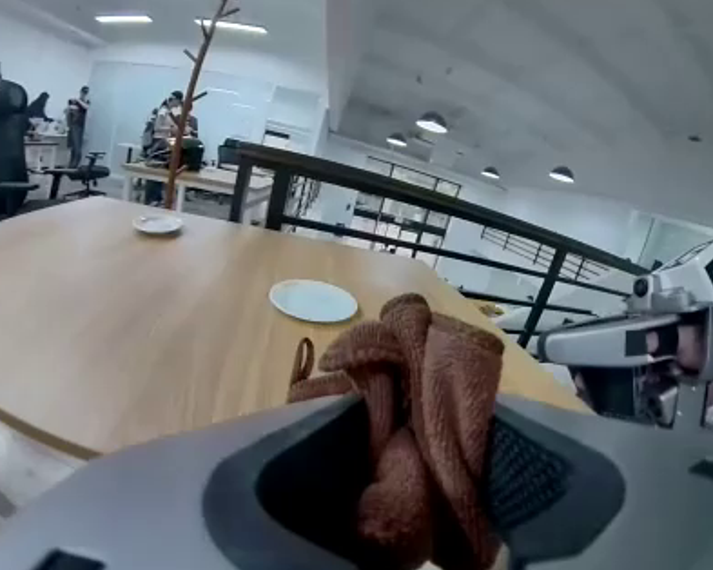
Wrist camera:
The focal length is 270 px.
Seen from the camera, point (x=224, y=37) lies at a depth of 341.5 centimeters.
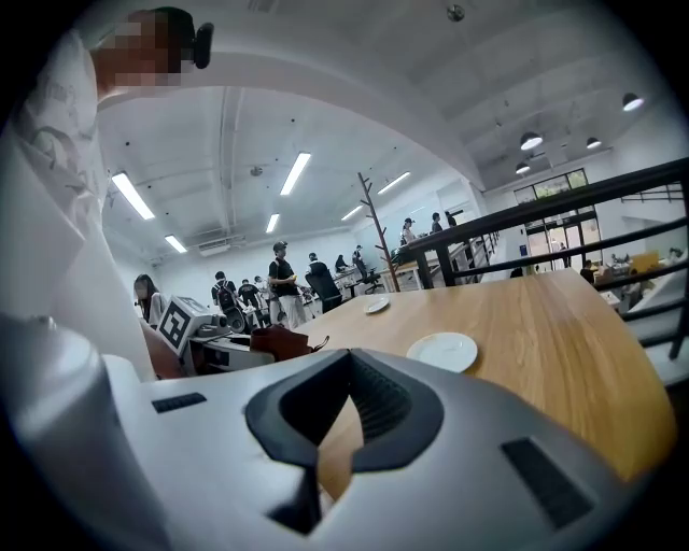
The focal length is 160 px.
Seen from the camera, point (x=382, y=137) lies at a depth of 291.5 centimeters.
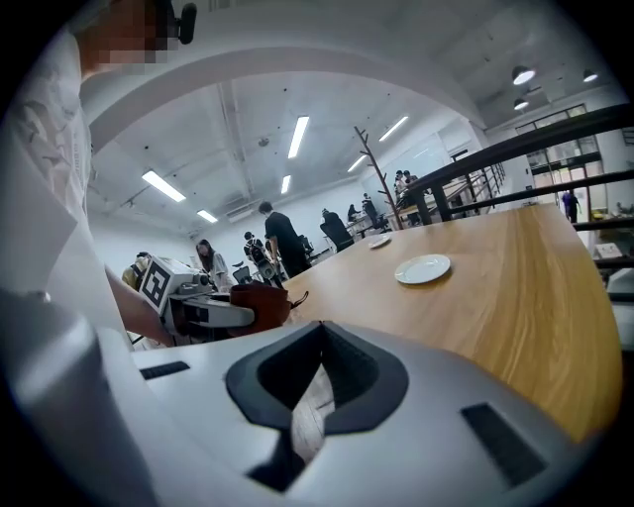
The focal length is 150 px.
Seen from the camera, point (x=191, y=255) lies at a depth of 385.6 centimeters.
